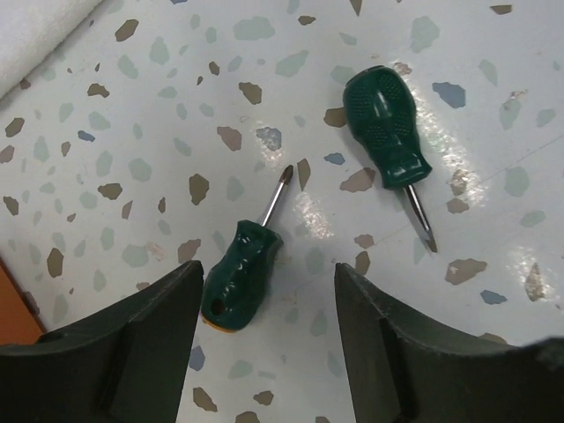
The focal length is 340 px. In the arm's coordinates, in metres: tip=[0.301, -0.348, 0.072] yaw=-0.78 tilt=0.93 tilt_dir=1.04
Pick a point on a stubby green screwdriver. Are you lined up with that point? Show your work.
Stubby green screwdriver: at (236, 280)
Where the gripper would land if lowered vertically: (302, 260)
Gap right in the image ≈ -0.028 m
Gap up in the image ≈ -0.009 m
Image right, in the arm's axes = (cos(yaw), sin(yaw)) = (cos(-0.78), sin(-0.78)) = (0.711, -0.703)
Image up, in the arm's axes = (-sin(yaw), cos(yaw)) = (0.703, 0.711)
Move = gap right · image right + gap up · image up = -0.028 · (0.711, -0.703) + (-0.009) · (0.703, 0.711) = (-0.026, 0.013) m
Target = tip + move = (0.301, -0.348) + (-0.026, 0.013) = (0.275, -0.335) m
Length of the move = √((-0.026)² + 0.013²) = 0.029 m
Lined up (within 0.02 m)? 0.029 ≥ 0.02, so no
